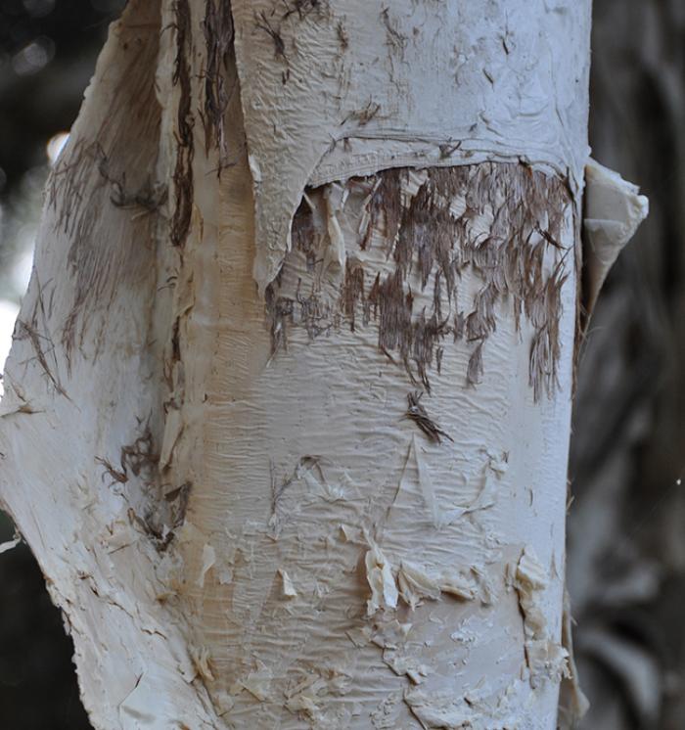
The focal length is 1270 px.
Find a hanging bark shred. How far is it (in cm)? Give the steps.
Position in the image: (424, 419)
Edges: (407, 393), (441, 441)
Apparent size = √((441 − 407)² + (441 − 393)²) = 59 px
Physical size ≈ 3.0 cm
Distance from the camera = focal length × physical size / apparent size = 1270 × 3.0 / 59 = 64.6 cm
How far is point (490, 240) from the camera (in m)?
0.666
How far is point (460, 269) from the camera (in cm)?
65.7
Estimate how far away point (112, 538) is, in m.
0.685
